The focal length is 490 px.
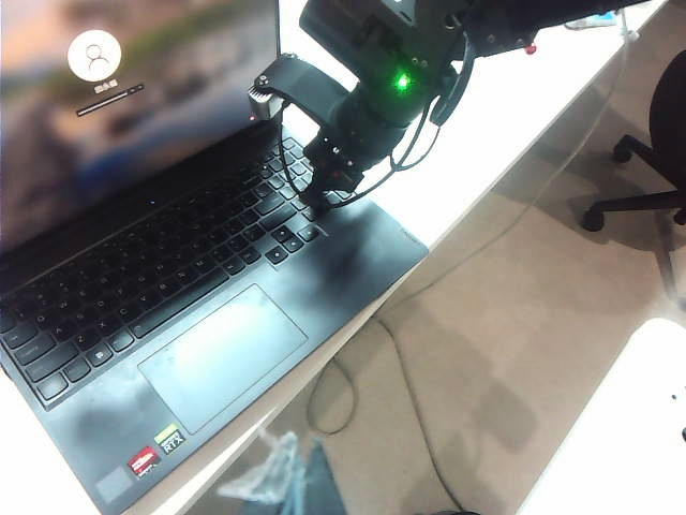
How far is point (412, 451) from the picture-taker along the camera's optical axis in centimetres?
112.7

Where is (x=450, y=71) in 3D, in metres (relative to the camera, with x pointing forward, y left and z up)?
(0.330, -0.067, 0.127)

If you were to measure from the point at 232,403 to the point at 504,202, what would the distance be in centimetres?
137.7

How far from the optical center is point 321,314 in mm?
447

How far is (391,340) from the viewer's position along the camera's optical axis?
4.182ft

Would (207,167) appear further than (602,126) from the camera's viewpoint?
No

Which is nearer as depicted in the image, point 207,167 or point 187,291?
point 187,291

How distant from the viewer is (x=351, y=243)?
0.50 metres

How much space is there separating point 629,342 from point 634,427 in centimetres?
8.7

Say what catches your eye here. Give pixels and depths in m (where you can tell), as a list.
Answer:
- wide touchpad [220,355]: 0.413 m
- cable [354,387]

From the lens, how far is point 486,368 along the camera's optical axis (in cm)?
126.1

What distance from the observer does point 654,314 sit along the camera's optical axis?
141.4cm

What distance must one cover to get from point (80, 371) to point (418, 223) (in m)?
0.35

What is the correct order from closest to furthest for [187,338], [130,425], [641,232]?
[130,425], [187,338], [641,232]

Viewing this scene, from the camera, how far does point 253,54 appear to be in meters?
0.48

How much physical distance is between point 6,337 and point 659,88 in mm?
1524

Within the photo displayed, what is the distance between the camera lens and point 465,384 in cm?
123.0

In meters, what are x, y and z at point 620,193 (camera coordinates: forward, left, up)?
(1.668, -0.913, 0.222)
